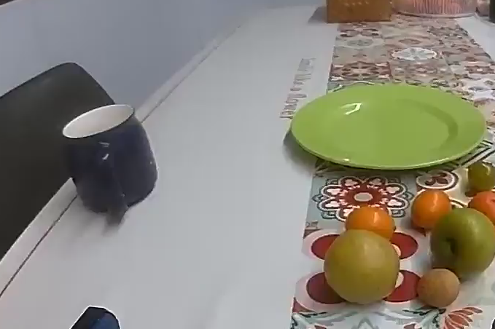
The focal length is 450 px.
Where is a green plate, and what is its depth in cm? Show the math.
Position in the image: (365, 125)
Opposite edges: (291, 127), (485, 127)
Size in the image = 485 - 291 = 194 px
True size ≈ 21.9 cm
Distance = focal length * true size / size in the image = 450 * 21.9 / 194 = 50.8 cm
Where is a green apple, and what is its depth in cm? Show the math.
Position in the image: (466, 240)
Opposite edges: (450, 269), (478, 211)
Size in the image = sqrt((478 - 450)^2 + (269 - 211)^2) = 64 px
True size ≈ 4.4 cm
Distance = focal length * true size / size in the image = 450 * 4.4 / 64 = 30.9 cm
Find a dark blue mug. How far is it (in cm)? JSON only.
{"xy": [106, 141], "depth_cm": 38.8}
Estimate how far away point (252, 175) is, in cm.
46.3
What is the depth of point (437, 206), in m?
0.347
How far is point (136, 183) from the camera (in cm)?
42.6
